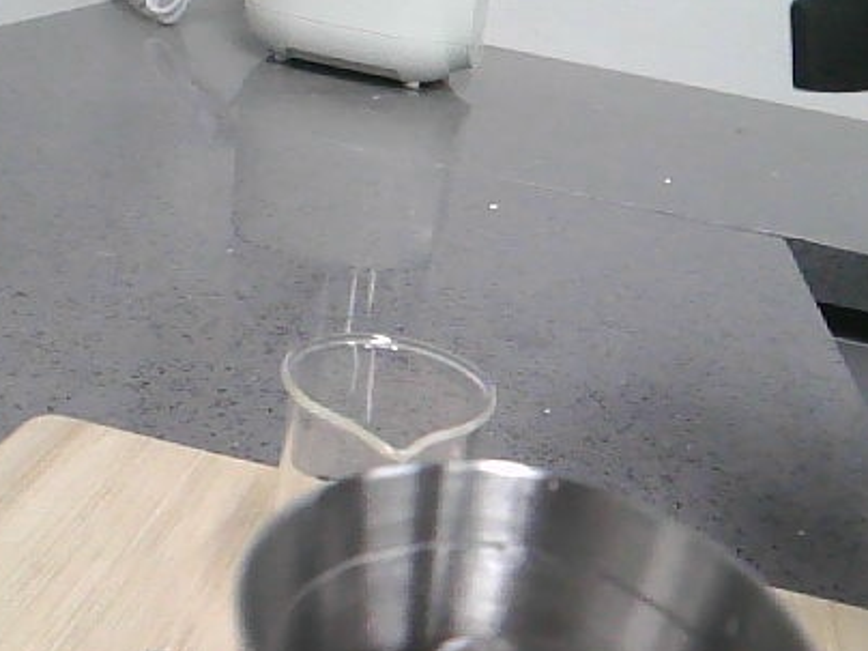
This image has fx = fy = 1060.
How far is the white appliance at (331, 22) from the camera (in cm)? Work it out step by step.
Actual size ≈ 19.8 cm
Opposite edges: (250, 22), (482, 22)
Size in the image = 482 - 250 = 232 px
Distance = focal length · actual size / size in the image = 1060 · 19.8 / 232 = 90.5 cm
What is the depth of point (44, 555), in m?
0.255
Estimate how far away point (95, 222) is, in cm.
50.9
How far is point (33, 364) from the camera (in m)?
0.376
